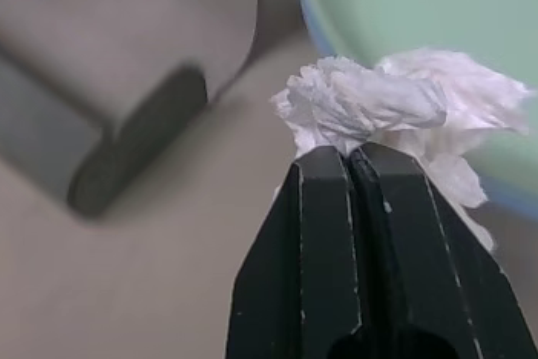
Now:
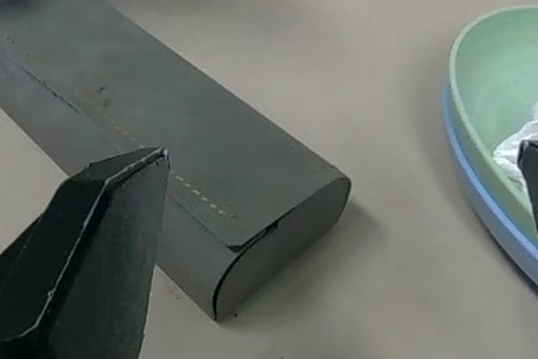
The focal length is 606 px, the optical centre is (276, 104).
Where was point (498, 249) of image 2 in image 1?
hidden
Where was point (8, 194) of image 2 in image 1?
out of view
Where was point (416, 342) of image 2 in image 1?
hidden
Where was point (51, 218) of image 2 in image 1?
on the gripper
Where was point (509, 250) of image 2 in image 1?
hidden
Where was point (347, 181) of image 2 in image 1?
[196, 69]
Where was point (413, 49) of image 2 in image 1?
out of view
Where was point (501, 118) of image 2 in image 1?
out of view
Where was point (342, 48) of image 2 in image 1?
out of view
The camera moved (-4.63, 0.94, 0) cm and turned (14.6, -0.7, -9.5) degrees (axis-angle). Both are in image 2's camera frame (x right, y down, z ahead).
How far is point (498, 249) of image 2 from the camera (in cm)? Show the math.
Same point in image 1: hidden, so can't triangulate
Depth by eye ≈ 20.5 cm
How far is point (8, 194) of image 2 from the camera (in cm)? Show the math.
Same point in image 1: out of view, so can't triangulate
Depth by eye ≈ 18.8 cm
